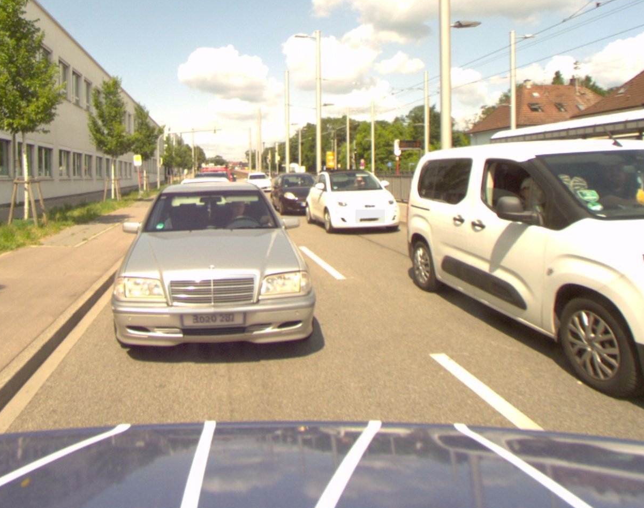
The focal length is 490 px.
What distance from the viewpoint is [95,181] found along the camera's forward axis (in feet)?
105

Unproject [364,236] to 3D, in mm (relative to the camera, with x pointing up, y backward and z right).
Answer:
(467, -12356, 871)

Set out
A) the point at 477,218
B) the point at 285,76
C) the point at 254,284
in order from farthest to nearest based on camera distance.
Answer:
the point at 285,76 → the point at 477,218 → the point at 254,284

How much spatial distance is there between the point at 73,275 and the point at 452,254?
5.43m

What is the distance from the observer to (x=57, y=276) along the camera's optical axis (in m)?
6.90

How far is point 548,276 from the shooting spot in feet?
13.4

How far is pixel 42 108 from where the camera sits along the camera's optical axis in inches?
406

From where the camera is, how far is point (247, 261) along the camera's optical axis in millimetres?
4367

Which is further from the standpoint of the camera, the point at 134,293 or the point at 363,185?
the point at 363,185

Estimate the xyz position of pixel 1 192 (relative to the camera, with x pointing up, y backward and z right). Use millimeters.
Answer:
(2271, -16901, -12675)

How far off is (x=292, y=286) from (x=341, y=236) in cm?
852

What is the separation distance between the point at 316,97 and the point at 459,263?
2216 centimetres

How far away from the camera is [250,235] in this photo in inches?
233

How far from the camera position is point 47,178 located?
22380 millimetres

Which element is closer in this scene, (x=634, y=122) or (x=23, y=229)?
(x=23, y=229)

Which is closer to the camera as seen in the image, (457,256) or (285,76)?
(457,256)

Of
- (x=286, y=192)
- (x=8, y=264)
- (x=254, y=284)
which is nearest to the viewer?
(x=254, y=284)

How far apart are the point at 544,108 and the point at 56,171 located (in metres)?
50.7

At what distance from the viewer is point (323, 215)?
12.4 metres

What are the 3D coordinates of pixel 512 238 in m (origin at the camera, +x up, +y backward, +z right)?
(0.16, -4.39, 1.44)

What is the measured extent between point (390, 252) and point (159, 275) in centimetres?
688

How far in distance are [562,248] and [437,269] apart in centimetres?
204

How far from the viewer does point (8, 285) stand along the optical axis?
20.4ft
